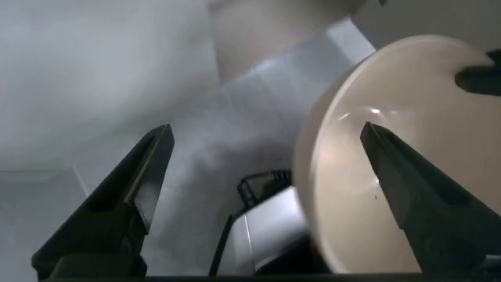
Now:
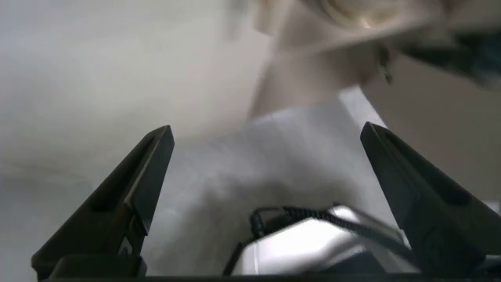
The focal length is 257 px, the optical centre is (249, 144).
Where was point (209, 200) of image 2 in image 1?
[200, 172]
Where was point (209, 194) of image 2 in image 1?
[199, 166]
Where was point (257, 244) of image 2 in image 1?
[246, 216]
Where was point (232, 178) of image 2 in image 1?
[220, 145]
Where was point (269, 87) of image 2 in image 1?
[243, 36]
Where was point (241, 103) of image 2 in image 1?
[201, 61]
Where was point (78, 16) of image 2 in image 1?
out of view
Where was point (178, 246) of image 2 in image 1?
[176, 222]
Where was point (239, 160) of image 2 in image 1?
[225, 124]
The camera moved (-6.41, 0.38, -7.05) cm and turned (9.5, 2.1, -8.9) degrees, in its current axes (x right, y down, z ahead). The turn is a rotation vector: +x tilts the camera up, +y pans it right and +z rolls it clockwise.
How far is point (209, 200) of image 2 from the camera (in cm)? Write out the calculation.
In image 1: (200, 172)
Lens distortion: small
Corrected for the turn = (200, 172) rotated by (-9.5, -2.1, 8.9) degrees = (181, 207)
Shift in x = 181 - 209 = -28 px
Pixels from centre = 181 - 249 = -68 px
Depth = (focal length · move right - pixels from centre · move ahead) / shift = (257 · (-6.41) - (-68) · (-7.05)) / (-28) = (-1647.37 - 479.4) / (-28) = -2126.77 / (-28) = 76.0 cm
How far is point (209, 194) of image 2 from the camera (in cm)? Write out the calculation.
In image 1: (199, 166)
Lens distortion: small
Corrected for the turn = (199, 166) rotated by (-9.5, -2.1, 8.9) degrees = (181, 201)
Shift in x = 181 - 209 = -28 px
Pixels from centre = 181 - 249 = -68 px
Depth = (focal length · move right - pixels from centre · move ahead) / shift = (257 · (-6.41) - (-68) · (-7.05)) / (-28) = (-1647.37 - 479.4) / (-28) = -2126.77 / (-28) = 76.0 cm
